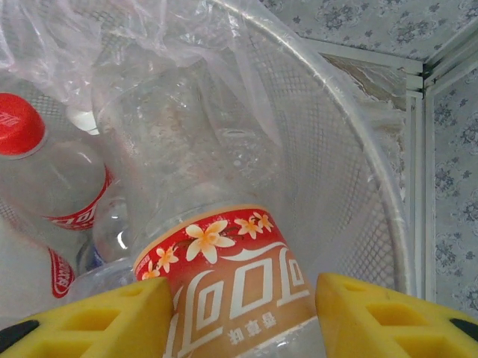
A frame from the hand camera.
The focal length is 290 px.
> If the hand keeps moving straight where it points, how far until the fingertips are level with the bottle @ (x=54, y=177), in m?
0.101 m
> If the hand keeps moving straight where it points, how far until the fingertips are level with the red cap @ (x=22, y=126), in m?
0.075 m
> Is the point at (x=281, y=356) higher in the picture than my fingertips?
No
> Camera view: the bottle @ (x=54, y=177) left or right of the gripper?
Left
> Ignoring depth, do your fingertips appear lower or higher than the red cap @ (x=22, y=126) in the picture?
Lower
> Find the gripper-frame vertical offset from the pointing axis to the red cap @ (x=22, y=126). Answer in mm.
34 mm up
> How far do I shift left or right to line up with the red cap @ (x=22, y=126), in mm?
111 mm to the left
